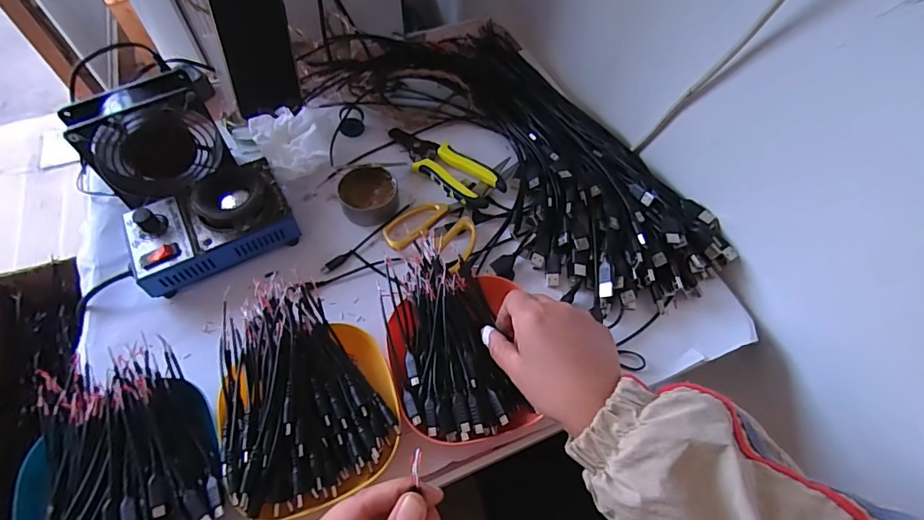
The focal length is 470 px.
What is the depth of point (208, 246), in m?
0.441
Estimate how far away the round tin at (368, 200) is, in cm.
51.6
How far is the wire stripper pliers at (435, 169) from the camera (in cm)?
54.3
